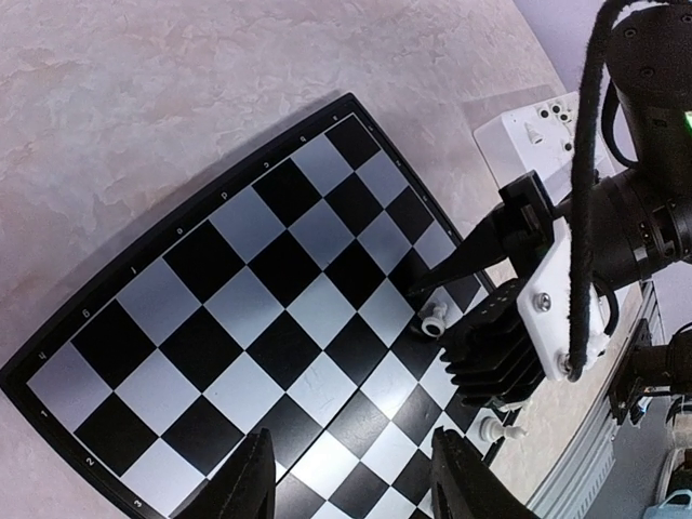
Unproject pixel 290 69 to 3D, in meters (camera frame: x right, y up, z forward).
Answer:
(-0.042, 0.139, 0.253)

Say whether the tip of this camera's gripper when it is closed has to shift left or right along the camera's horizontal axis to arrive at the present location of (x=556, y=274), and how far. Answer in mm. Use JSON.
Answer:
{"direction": "right", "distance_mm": 76}

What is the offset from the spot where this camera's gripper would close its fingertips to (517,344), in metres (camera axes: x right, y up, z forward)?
(0.055, 0.023, 0.022)

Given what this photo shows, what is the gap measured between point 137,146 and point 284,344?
14.1cm

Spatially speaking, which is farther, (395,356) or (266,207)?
(395,356)

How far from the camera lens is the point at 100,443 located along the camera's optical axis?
0.465 feet

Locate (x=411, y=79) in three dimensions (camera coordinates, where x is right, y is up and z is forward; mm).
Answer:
(57, 162, 314)

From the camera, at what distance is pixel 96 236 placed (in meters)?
0.17

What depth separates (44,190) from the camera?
161mm

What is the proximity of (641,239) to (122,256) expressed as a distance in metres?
0.25

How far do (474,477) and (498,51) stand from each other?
50.0cm

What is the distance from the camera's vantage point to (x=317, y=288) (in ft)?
0.70

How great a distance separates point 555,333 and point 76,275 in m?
0.22

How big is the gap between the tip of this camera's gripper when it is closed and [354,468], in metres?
0.13

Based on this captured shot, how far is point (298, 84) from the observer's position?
254 mm

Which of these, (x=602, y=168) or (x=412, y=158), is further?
(x=602, y=168)

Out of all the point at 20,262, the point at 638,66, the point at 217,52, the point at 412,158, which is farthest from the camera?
the point at 412,158

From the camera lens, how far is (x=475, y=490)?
63mm

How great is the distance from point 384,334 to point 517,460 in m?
0.21

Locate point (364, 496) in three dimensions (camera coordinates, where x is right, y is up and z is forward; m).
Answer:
(0.011, -0.144, 0.203)

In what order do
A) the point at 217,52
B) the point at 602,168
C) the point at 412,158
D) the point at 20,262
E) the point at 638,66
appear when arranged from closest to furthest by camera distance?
the point at 638,66, the point at 20,262, the point at 217,52, the point at 412,158, the point at 602,168

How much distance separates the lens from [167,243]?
178mm

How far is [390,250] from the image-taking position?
0.24m

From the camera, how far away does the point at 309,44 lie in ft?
0.87

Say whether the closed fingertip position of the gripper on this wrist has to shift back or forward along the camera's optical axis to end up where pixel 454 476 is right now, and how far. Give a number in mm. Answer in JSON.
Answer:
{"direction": "back", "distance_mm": 22}

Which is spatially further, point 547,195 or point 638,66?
point 547,195

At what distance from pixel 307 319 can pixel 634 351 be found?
0.52 metres
